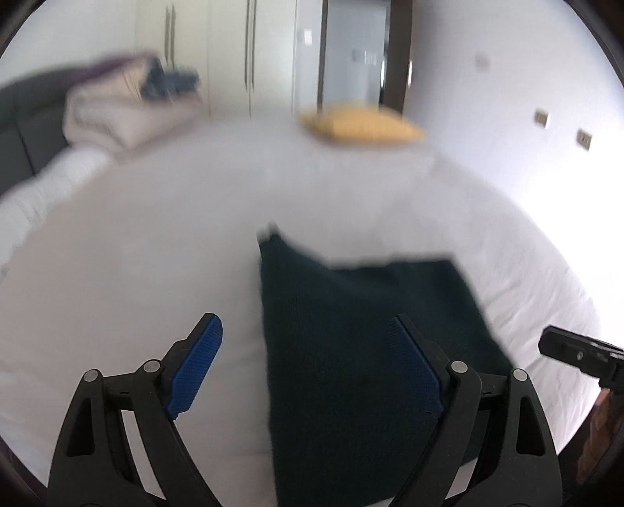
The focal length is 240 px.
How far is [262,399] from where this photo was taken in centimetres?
17.6

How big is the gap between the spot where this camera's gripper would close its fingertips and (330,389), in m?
0.066

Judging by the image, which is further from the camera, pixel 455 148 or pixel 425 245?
pixel 455 148

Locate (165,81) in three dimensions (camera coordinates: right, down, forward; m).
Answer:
(-0.629, -0.778, 0.751)

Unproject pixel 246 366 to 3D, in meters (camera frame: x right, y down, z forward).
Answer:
(-0.053, 0.104, 0.200)

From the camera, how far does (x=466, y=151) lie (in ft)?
5.560

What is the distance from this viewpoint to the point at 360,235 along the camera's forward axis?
0.364 metres

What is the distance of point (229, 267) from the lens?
0.993 feet

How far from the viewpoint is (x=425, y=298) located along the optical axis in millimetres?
227

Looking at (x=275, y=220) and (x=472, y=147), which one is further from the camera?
(x=472, y=147)

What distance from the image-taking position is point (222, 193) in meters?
0.477

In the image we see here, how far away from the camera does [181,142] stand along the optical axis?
912mm

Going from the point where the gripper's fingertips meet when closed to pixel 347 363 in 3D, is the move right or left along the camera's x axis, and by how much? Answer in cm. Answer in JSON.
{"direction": "right", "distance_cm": 3.2}

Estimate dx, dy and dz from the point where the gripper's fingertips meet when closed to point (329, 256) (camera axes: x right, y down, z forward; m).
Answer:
(0.034, -0.030, 0.190)

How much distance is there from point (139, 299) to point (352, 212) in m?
0.366

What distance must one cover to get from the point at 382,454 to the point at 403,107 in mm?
3116

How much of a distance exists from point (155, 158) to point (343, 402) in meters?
0.956

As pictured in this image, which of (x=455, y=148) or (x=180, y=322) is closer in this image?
(x=180, y=322)

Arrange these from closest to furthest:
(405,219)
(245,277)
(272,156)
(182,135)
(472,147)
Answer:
(245,277) < (405,219) < (272,156) < (182,135) < (472,147)

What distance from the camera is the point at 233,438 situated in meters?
0.145

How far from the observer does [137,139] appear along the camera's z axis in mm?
760

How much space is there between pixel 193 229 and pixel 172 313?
0.570 feet

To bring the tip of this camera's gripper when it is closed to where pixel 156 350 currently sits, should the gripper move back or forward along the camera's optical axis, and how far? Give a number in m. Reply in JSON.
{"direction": "forward", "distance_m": 0.072}

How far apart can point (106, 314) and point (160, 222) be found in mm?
209

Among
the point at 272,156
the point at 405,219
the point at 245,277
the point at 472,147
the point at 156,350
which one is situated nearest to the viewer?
the point at 156,350

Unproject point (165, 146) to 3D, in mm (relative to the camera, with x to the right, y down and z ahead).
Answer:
(-616, -472, 871)
